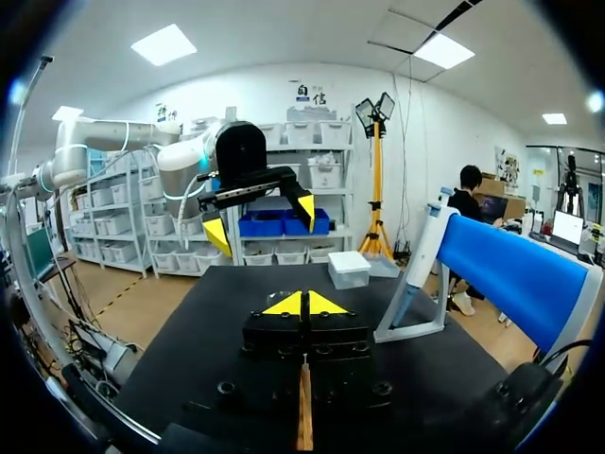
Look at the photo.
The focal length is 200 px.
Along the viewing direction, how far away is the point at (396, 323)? approx. 26.7 centimeters
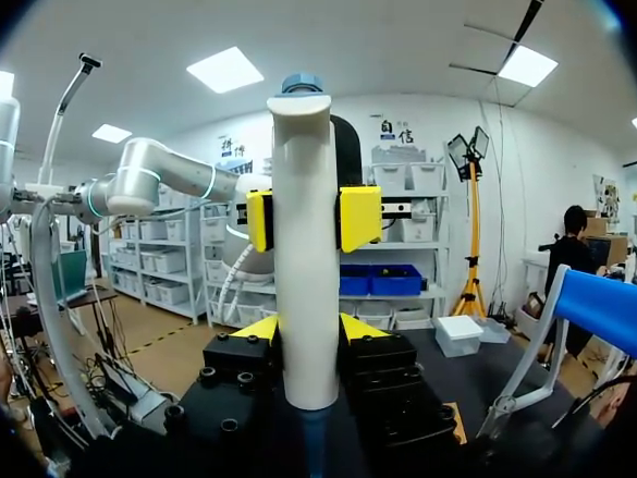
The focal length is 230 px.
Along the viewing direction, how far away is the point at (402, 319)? approx. 190.8 centimeters
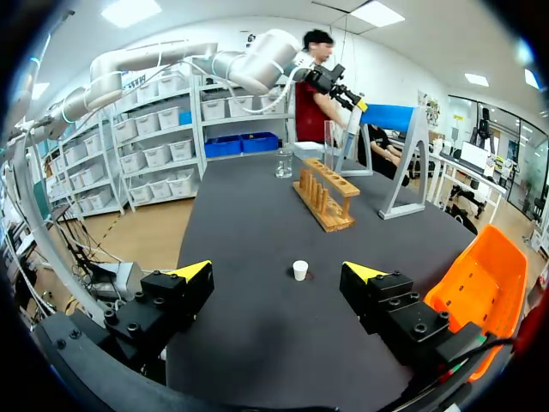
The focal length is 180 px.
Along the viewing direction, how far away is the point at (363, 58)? approx. 220.6 centimeters
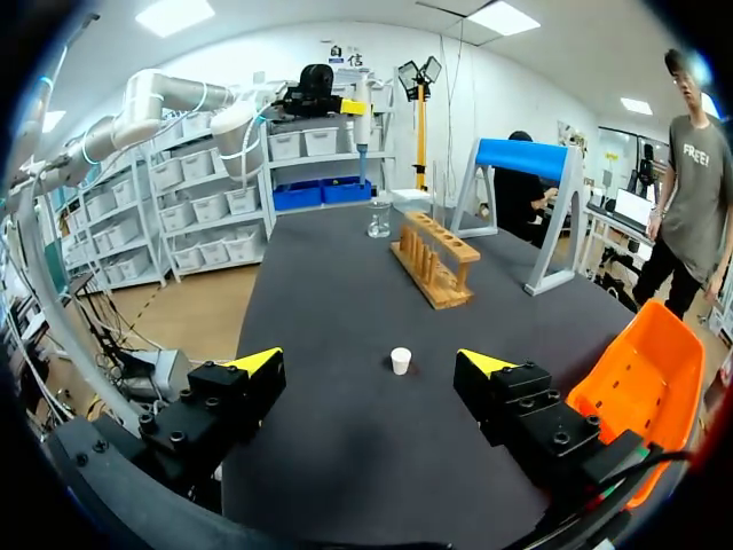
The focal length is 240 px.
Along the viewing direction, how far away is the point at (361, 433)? approx. 19.0 centimeters
